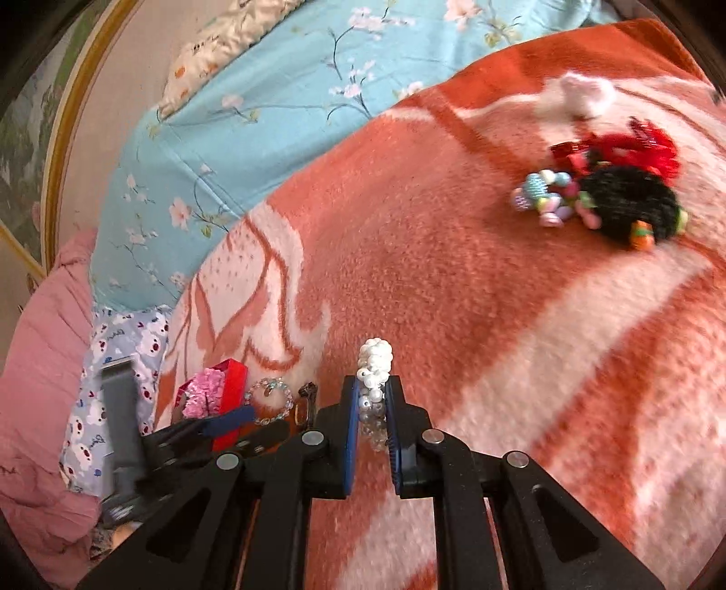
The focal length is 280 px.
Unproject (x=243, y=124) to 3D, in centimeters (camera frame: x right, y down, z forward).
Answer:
(-18.8, -28.3, 32.4)

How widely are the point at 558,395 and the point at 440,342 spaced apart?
0.08 metres

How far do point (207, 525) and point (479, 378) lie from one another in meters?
0.13

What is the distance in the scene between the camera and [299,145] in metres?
0.36

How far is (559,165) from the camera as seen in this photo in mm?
133

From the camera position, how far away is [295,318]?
32.1 centimetres

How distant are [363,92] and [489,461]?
42.9cm

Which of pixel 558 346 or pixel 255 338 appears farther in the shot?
pixel 255 338

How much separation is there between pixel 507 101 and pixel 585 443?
31.4 cm

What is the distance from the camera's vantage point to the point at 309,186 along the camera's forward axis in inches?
13.64

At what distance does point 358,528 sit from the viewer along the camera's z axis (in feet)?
0.43

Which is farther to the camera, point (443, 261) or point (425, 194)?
point (425, 194)

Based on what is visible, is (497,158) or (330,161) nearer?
(497,158)

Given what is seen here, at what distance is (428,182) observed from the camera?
0.24 m

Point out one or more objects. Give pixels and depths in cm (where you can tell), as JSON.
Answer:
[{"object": "orange-and-white plush blanket", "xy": [453, 282], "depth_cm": 17.5}, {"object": "white pearl bracelet", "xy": [375, 363]}]

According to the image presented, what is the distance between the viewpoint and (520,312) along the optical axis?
13.2 cm

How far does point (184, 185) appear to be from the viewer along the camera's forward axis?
375 mm

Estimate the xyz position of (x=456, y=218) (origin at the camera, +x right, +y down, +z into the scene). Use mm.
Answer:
(66, -70, 195)
